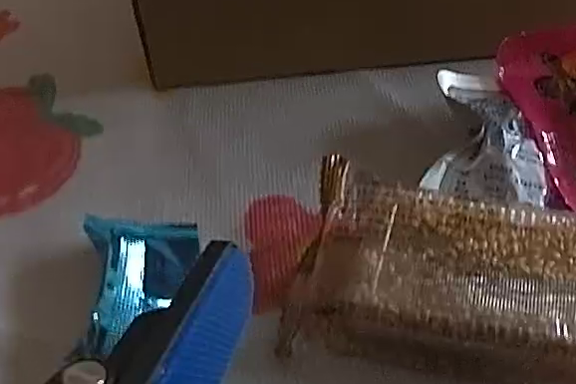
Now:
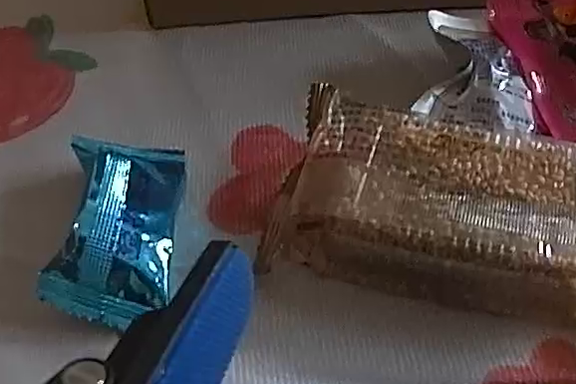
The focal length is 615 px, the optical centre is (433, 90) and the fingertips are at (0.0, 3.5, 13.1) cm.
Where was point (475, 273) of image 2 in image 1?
[494, 351]
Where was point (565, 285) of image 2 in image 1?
out of view
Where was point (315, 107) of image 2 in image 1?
[328, 183]
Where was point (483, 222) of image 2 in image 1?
[500, 304]
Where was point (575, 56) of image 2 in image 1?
out of view
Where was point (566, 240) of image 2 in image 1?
out of view
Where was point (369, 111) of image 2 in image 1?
[383, 190]
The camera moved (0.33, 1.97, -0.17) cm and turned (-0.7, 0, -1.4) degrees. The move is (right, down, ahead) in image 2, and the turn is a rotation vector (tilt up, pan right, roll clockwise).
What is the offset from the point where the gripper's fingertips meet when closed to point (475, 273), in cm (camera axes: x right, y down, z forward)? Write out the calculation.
In image 1: (494, 351)
Lens distortion: too large to triangulate
Estimated depth ≈ 14.9 cm
Right of the camera ≈ 1.1 cm
Down from the camera ≈ 4.6 cm
From the fingertips = (right, down, depth) − fingertips = (1.1, 4.6, 14.9) − (0.0, 3.5, 13.1) = (1.1, 1.1, 1.8) cm
Between the fingers? maybe
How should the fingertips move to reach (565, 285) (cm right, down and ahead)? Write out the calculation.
In image 1: out of view, so can't triangulate
Estimated depth ≈ 14.4 cm
Right of the camera ≈ 3.3 cm
Down from the camera ≈ 4.8 cm
From the fingertips = (right, down, depth) − fingertips = (3.3, 4.8, 14.4) − (0.0, 3.5, 13.1) = (3.3, 1.3, 1.3) cm
Between the fingers? maybe
